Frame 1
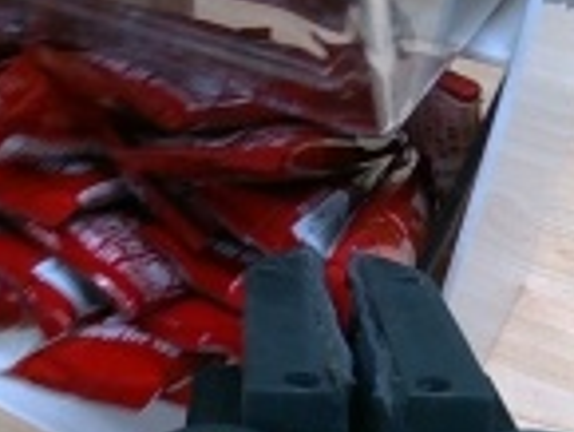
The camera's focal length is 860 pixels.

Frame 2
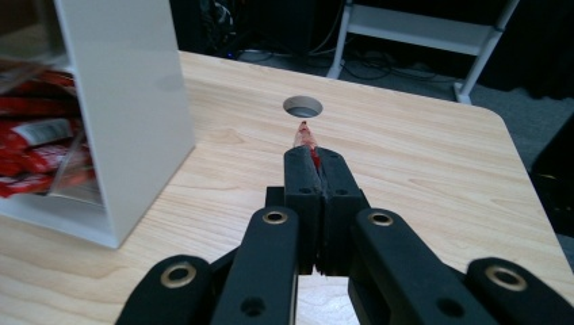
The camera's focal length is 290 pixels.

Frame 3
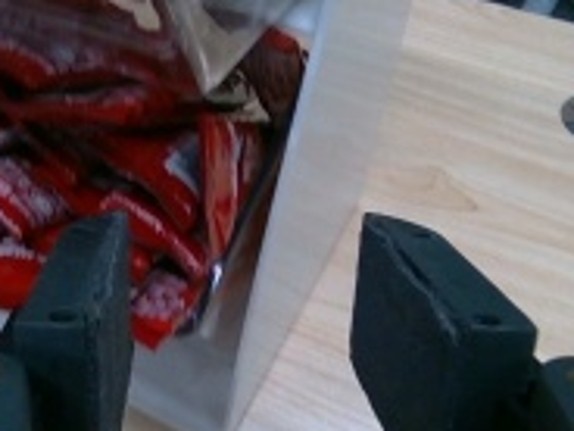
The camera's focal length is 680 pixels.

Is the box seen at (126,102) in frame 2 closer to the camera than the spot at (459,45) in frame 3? yes
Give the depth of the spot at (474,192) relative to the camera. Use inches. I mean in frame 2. 11.0 in
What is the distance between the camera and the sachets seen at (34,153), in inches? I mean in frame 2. 6.1 in
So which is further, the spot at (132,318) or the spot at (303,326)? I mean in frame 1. the spot at (132,318)
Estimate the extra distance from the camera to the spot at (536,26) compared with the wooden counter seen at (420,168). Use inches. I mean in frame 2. 47.6 in
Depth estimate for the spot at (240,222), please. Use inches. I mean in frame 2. 9.5 in
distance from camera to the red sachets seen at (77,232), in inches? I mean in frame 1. 5.7 in
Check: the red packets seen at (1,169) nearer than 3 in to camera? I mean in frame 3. no
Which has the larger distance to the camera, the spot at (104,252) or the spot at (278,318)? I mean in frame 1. the spot at (104,252)
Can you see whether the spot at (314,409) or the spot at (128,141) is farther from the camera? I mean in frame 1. the spot at (128,141)
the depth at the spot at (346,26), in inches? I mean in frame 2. 61.7 in
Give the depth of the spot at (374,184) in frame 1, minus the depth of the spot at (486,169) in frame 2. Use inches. -5.9 in
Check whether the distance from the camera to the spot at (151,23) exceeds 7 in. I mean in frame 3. no
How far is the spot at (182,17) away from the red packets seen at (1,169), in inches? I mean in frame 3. 2.6 in
